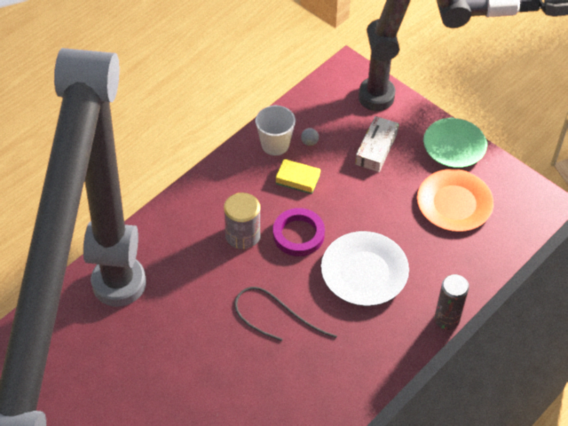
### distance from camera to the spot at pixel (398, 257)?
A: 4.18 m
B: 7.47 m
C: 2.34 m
C

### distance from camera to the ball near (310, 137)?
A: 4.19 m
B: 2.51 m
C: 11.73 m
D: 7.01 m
B

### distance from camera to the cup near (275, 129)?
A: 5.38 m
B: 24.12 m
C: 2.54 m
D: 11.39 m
C

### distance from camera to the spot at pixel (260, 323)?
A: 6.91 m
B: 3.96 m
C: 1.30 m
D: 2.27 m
D

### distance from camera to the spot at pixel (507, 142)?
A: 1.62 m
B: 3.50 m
B

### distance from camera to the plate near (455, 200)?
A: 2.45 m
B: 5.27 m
A

